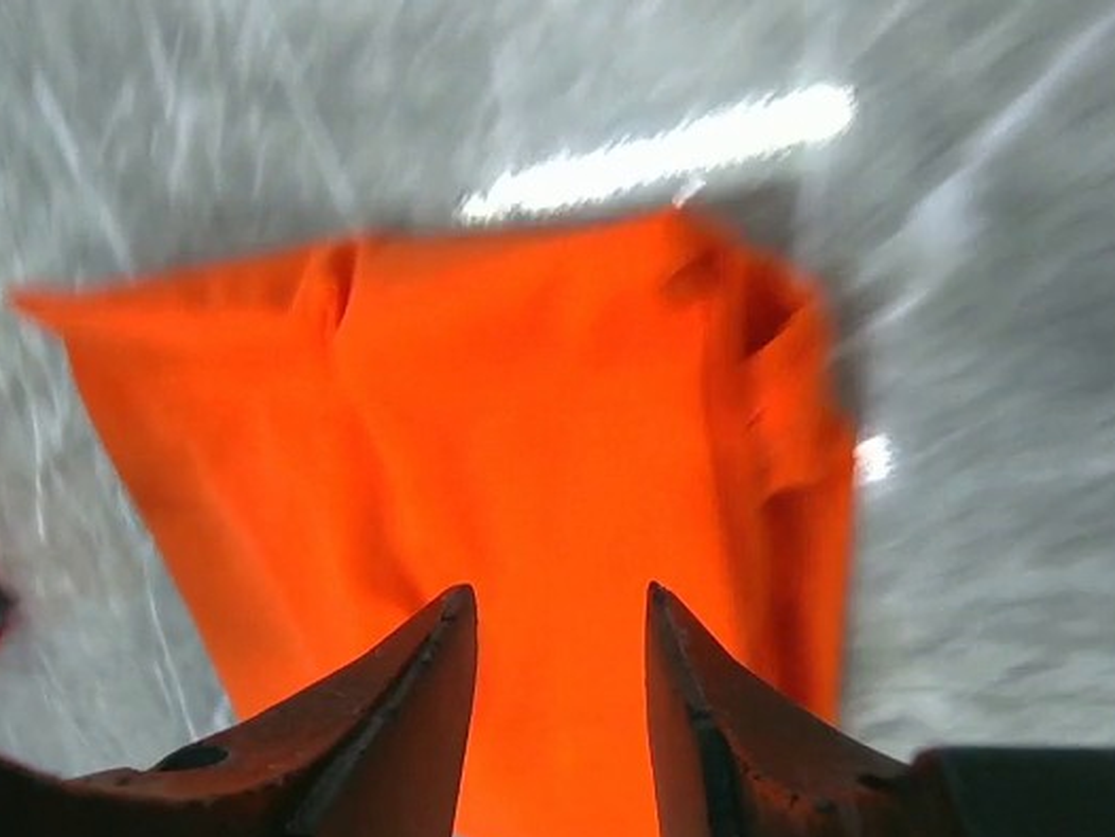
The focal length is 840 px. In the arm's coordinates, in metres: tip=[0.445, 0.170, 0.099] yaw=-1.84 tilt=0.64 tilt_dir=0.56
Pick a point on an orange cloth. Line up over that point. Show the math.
Orange cloth: at (554, 418)
Going straight down, the gripper lands at: (689, 484)
Offset right in the image ~ -0.037 m
Offset up in the image ~ 0.011 m
Image right, in the arm's axes = (cos(yaw), sin(yaw)) = (cos(-1.84), sin(-1.84)) = (-0.266, -0.964)
Image up, in the arm's axes = (-sin(yaw), cos(yaw)) = (0.964, -0.266)
Move = offset right * image right + offset up * image up = -0.037 * (-0.266, -0.964) + 0.011 * (0.964, -0.266) = (0.020, 0.033) m
New position = tip + move = (0.445, 0.170) + (0.020, 0.033) = (0.465, 0.203) m
Length of the move = sqrt(0.020**2 + 0.033**2) = 0.039 m
Lined up before moving (within 0.02 m)? 0.039 >= 0.02, so no
